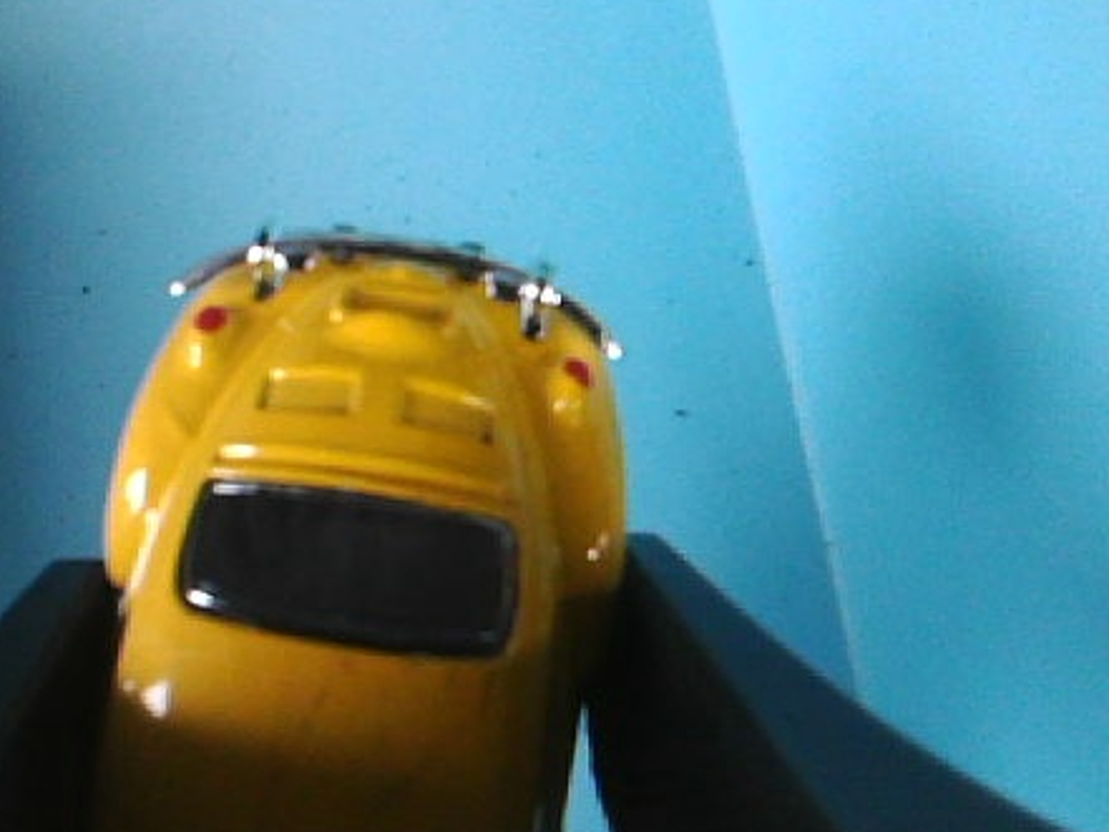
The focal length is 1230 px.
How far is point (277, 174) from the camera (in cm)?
21.9
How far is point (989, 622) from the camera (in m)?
0.16
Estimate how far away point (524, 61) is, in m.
0.22
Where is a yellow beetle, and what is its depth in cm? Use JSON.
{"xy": [348, 596], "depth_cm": 9.0}
